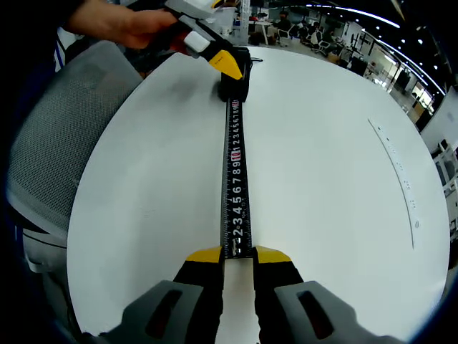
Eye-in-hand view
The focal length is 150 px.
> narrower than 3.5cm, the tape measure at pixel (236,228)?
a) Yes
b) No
a)
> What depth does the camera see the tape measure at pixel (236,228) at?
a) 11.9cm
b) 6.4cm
a)
